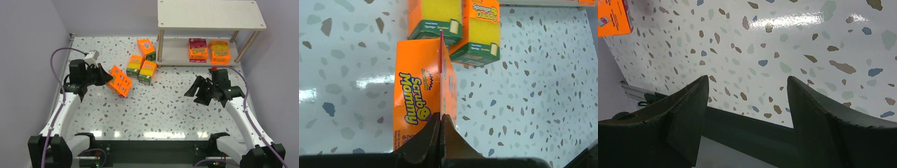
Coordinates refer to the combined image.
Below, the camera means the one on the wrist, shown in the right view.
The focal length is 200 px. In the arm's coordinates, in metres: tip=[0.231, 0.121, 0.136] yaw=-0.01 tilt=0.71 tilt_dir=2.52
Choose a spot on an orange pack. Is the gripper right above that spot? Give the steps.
Orange pack: at (605, 5)
Going straight down, the gripper lands at: (807, 29)
Error right in the image ≈ -0.330 m
Error up in the image ≈ 0.003 m
Image right, in the arm's axes = (cos(yaw), sin(yaw)) = (cos(-0.01), sin(-0.01)) = (1.000, -0.010)
Image up, in the arm's axes = (-sin(yaw), cos(yaw)) = (0.010, 1.000)
Move = error right × image right + error up × image up = -0.330 × (1.000, -0.010) + 0.003 × (0.010, 1.000) = (-0.330, 0.006) m
Target = tip + move = (0.231, 0.121) + (-0.330, 0.006) = (-0.099, 0.127) m
Length of the move = √((-0.330)² + 0.006²) = 0.330 m
Lined up (within 0.02 m)? 0.330 ≥ 0.02, so no
